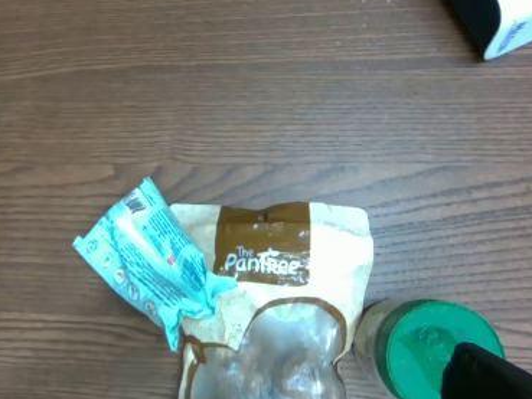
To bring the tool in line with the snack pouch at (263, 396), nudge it right.
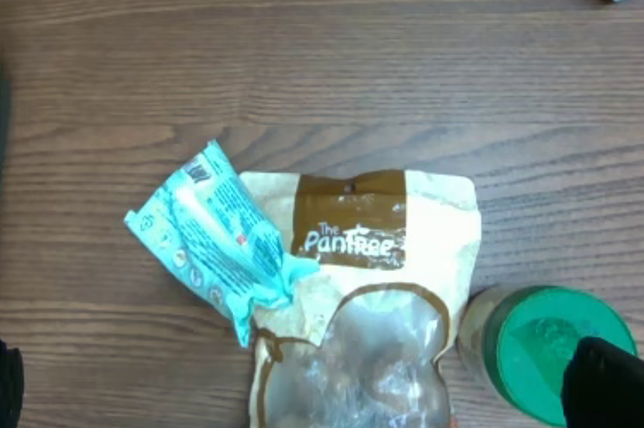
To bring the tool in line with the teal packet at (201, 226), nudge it left.
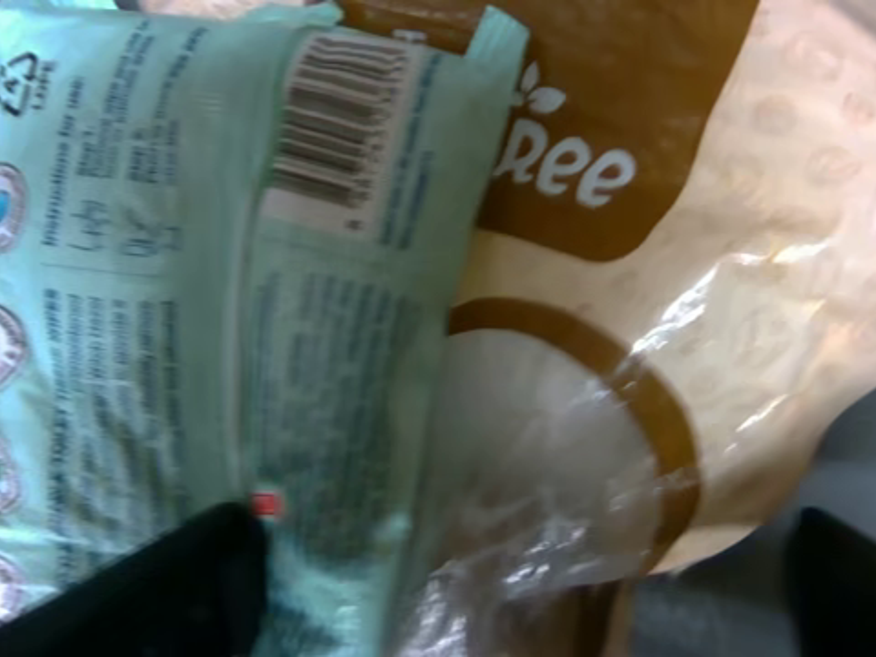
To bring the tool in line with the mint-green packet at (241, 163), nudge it left.
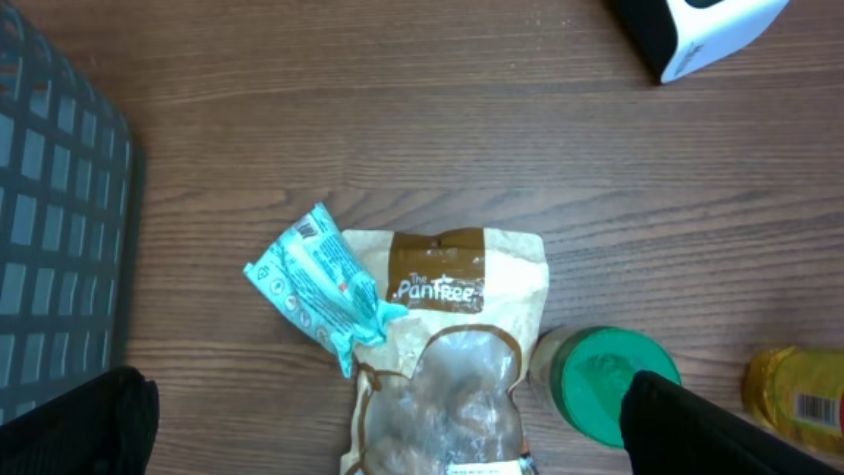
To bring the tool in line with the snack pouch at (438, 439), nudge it right.
